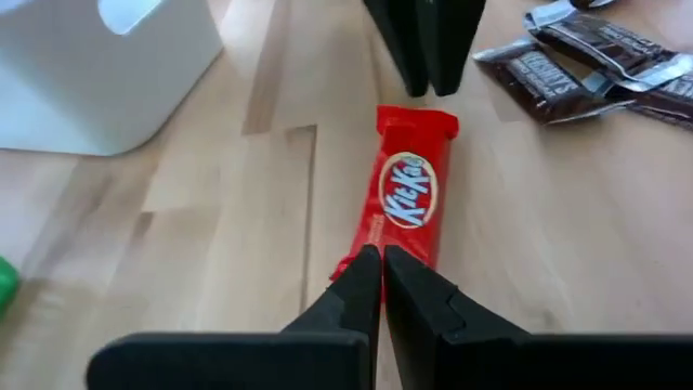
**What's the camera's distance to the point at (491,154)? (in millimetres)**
150

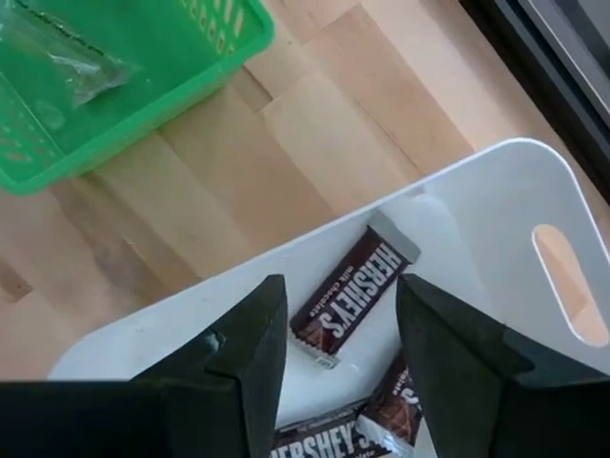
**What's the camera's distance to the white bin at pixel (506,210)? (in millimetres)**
184

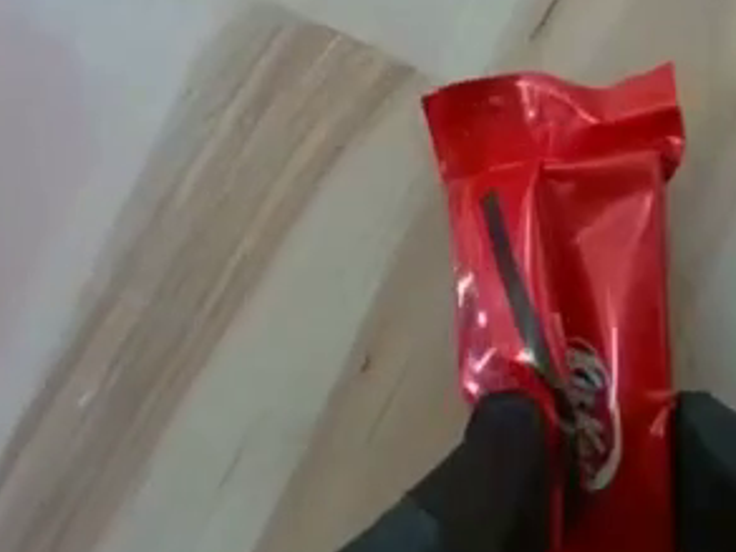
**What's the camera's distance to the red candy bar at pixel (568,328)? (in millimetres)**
102

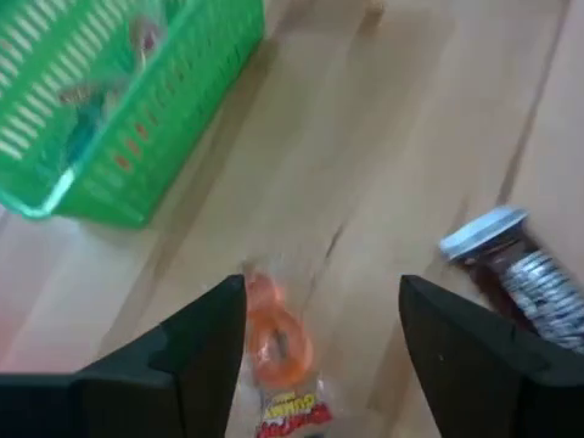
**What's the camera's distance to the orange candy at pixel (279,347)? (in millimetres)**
147

